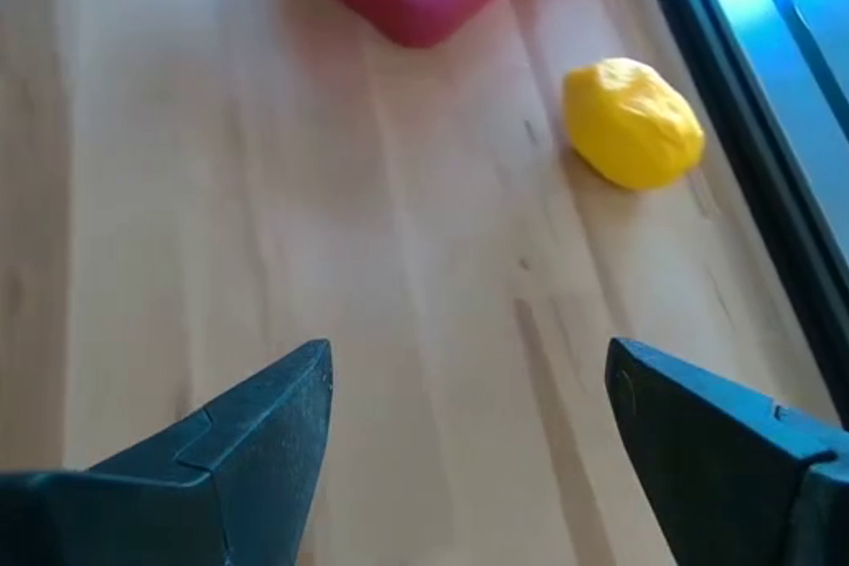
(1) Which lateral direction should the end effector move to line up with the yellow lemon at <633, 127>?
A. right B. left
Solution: A.
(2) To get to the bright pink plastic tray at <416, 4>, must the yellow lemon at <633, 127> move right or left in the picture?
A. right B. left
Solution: B.
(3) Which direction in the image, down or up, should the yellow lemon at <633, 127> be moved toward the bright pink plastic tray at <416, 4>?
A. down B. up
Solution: B.
